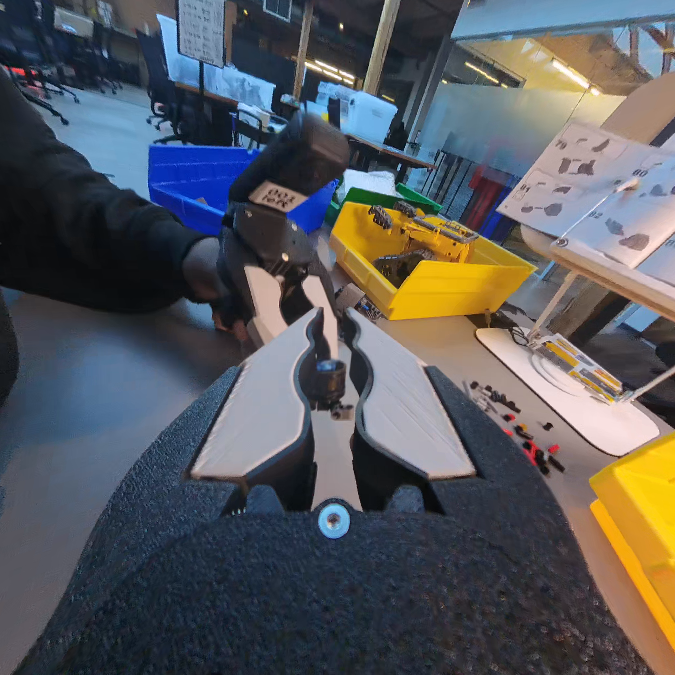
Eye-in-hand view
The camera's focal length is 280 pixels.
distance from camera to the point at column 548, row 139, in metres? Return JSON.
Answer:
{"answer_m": 3.606}
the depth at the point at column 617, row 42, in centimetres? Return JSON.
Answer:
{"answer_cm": 318.7}
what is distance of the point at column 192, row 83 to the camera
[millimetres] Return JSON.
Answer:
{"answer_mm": 2136}
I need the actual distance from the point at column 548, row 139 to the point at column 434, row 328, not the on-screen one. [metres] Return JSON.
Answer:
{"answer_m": 4.774}
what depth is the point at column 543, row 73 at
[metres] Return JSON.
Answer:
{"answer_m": 3.786}
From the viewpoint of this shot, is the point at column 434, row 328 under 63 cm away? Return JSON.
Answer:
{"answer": true}
